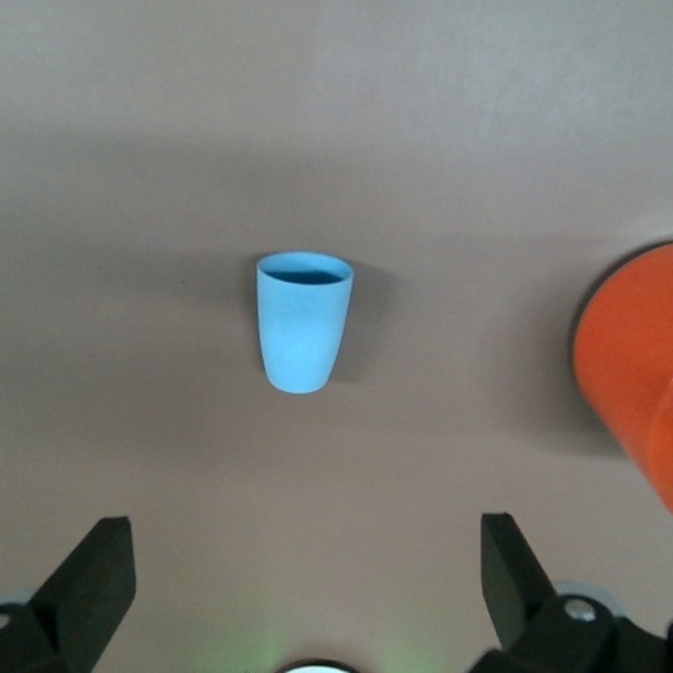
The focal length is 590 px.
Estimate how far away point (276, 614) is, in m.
0.652
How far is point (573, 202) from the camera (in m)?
0.481
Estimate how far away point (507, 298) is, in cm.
51.2
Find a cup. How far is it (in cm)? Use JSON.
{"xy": [304, 287], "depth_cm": 45.7}
